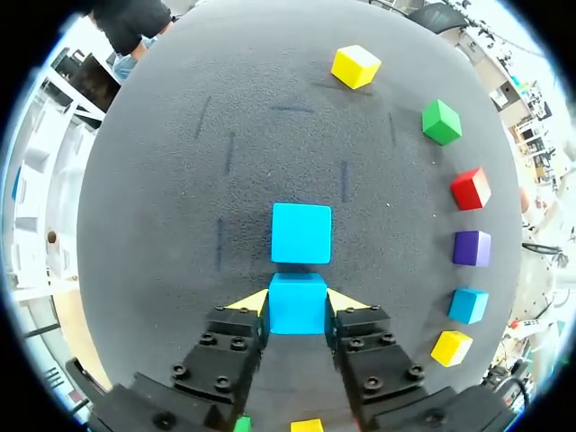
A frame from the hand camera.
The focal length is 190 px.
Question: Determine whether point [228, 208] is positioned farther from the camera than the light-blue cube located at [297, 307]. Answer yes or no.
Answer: Yes

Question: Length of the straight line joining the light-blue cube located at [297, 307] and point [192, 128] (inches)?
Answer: I'd say 6.0 in.

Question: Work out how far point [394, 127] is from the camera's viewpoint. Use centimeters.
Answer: Point [394, 127] sits about 13.8 cm away.

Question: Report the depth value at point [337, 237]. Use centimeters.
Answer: Approximately 12.6 cm.

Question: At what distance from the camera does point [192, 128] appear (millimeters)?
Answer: 126 mm from the camera.

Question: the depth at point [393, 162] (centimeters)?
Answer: I'd estimate 13.4 cm.

